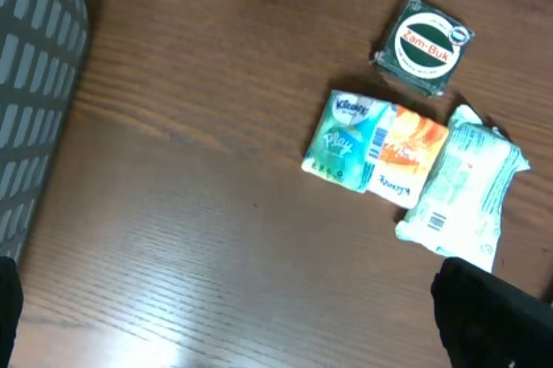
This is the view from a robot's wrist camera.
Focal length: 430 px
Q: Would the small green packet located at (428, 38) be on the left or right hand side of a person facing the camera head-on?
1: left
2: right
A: 1
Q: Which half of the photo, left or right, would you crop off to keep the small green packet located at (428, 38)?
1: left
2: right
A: 1
